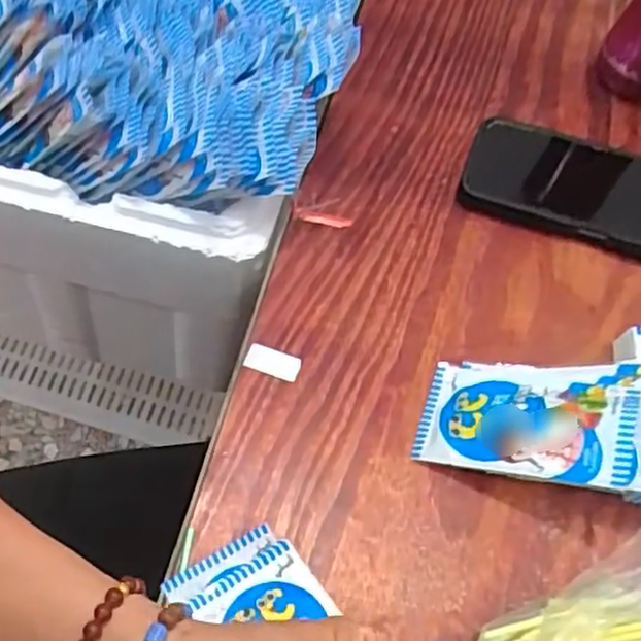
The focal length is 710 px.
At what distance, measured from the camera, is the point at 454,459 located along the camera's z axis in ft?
1.358

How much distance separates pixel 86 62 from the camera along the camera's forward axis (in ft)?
1.551

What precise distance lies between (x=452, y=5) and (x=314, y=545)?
0.477 metres

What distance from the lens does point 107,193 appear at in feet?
1.609

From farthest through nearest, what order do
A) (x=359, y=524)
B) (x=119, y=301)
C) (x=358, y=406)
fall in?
1. (x=119, y=301)
2. (x=358, y=406)
3. (x=359, y=524)

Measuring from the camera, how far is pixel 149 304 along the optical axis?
0.545 metres

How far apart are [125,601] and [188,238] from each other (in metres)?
0.264

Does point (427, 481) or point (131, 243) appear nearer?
point (427, 481)

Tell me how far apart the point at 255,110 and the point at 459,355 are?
0.199 meters

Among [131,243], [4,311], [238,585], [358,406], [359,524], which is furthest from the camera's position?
[4,311]

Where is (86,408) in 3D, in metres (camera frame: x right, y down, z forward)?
(-0.367, 0.138, 1.058)

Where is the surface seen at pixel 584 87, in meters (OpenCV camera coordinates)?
(0.187, -0.170, 0.619)

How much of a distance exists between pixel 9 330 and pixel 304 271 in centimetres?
31.5

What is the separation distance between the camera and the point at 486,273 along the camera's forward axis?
1.655 feet

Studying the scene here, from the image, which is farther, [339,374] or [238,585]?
[339,374]

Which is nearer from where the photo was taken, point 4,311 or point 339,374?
point 339,374

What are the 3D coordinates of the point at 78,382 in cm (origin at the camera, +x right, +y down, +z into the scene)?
(-38.4, 9.8, 107.4)

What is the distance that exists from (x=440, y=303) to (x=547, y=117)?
0.639ft

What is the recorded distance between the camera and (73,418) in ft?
3.447

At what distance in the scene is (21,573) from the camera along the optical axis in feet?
0.908

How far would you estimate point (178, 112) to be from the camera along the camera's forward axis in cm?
46.0

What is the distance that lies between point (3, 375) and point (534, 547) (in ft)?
2.955

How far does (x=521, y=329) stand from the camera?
0.486 meters
